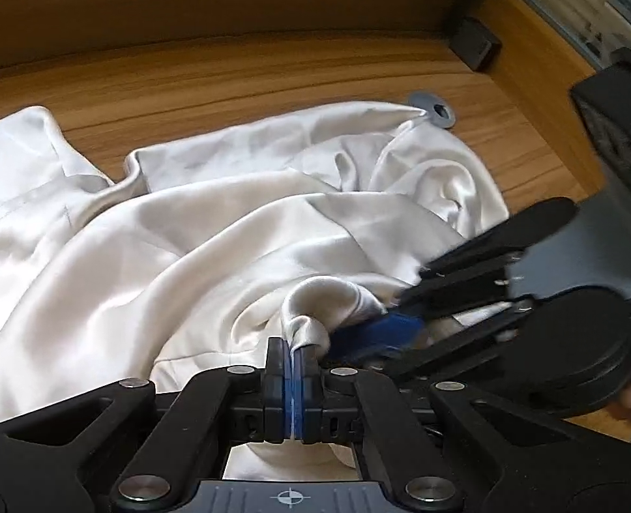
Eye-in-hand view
Depth to the cream satin garment near 178,259, please. I need it in inches. Answer: 11.0 inches
Is pixel 242,408 farther from the camera than pixel 586,483? Answer: yes
Say which is more distant from the camera: pixel 197,143 or pixel 159,453. Answer: pixel 197,143
ok so pixel 630,29 and pixel 549,334, which one is further away from the camera in this shot Answer: pixel 630,29
Where along the depth axis is pixel 445,176, counting from the camera, in inches? Answer: 17.3 inches
Now find how far pixel 242,408 is from the cream satin garment near 178,259. I need it in inches. Answer: 7.5 inches
